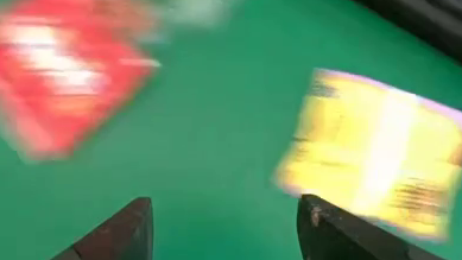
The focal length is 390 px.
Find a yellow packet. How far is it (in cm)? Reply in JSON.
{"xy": [384, 153], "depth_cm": 20.3}
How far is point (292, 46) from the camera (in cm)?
22.2
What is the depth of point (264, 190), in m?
0.209
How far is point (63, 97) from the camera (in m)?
0.209
